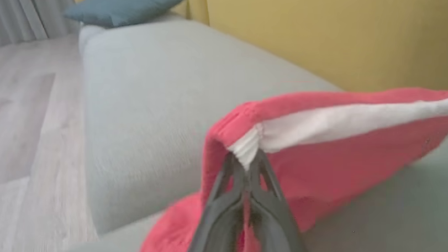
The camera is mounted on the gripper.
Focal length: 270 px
Seen from the camera, the blue cushion at (123, 6) lies at a depth of fifty-three inches.
Along the camera's viewing axis, pixel (170, 5) is fifty-nine inches out.
Of pixel (175, 38) and pixel (110, 69), the more remote from the camera is pixel (175, 38).
In this photo, of pixel (128, 168) and pixel (142, 57), the one closer to the camera is pixel (128, 168).
Between pixel (105, 87) and pixel (92, 10), the greater distance from the camera belongs to pixel (92, 10).
